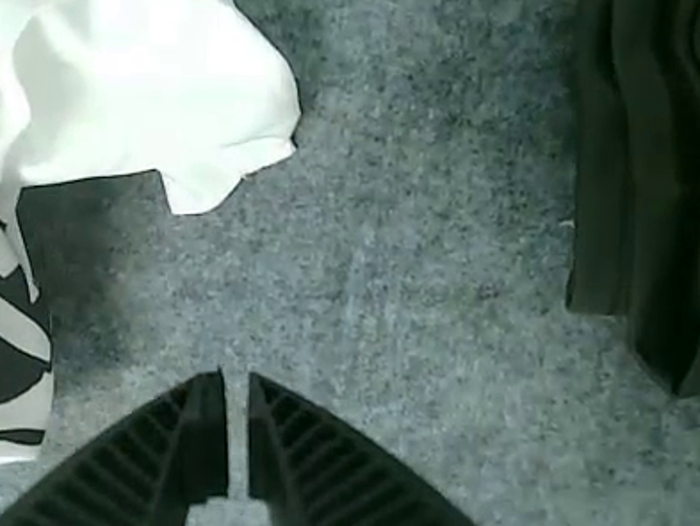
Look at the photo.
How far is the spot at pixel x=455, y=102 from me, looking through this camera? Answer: 23.7 cm.
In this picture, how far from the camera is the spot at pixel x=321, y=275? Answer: 24.4 cm.
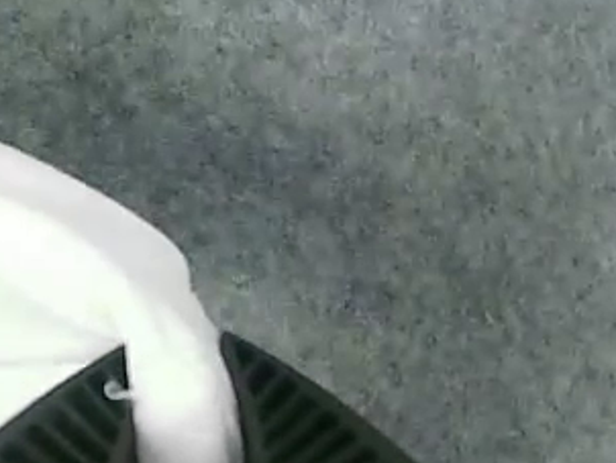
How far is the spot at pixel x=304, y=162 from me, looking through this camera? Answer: 29.6 cm.
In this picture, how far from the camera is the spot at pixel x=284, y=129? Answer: 29.3 cm.
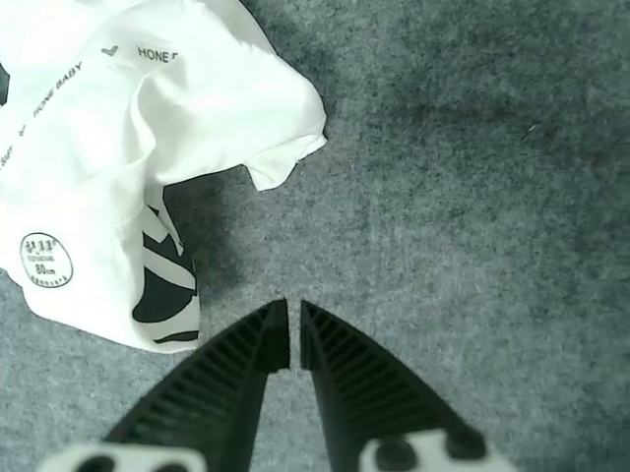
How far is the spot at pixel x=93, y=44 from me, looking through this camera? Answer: 15.9 cm.
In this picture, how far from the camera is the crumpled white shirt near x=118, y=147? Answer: 15.9 cm.
